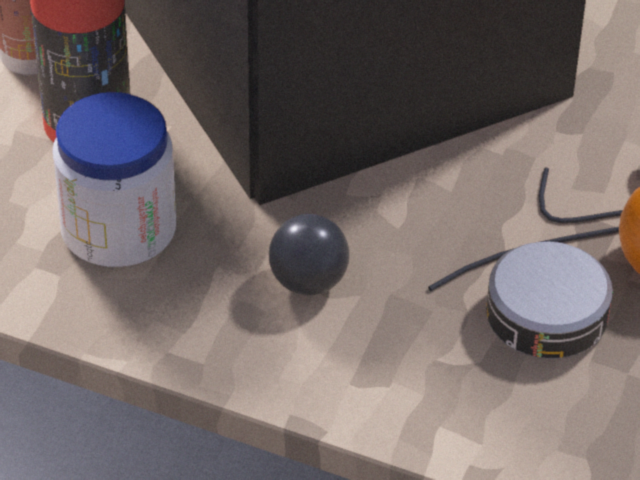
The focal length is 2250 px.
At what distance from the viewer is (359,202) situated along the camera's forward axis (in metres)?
1.65

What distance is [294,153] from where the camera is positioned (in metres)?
1.62

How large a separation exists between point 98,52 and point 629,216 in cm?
39.4

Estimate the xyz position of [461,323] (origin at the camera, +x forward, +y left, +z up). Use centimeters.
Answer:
(156.6, -9.8, -5.8)

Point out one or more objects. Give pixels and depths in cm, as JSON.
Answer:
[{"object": "can", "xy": [548, 300], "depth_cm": 153.4}]

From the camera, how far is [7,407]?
2.31 metres

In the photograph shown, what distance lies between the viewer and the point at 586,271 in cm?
155.3

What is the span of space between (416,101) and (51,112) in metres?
0.27

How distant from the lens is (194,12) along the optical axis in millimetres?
1622

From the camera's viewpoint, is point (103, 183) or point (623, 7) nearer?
point (103, 183)

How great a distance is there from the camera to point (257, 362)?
5.047 feet

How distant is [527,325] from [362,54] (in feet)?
0.74

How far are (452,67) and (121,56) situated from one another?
0.24 m

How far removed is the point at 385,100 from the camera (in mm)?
1627

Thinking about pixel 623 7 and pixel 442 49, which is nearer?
pixel 442 49

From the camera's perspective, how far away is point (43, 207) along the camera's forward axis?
64.45 inches

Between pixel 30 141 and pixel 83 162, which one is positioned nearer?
pixel 83 162

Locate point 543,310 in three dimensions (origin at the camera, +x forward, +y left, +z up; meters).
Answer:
(1.528, -0.152, -0.048)
